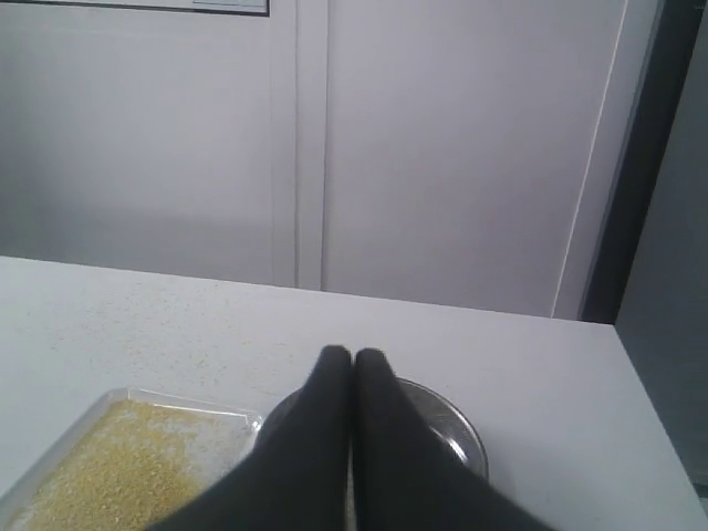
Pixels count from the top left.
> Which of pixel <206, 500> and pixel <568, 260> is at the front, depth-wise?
pixel <206, 500>
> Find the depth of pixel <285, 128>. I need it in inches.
43.7
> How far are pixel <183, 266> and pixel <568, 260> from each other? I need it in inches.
34.0
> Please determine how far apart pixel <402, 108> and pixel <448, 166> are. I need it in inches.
5.8
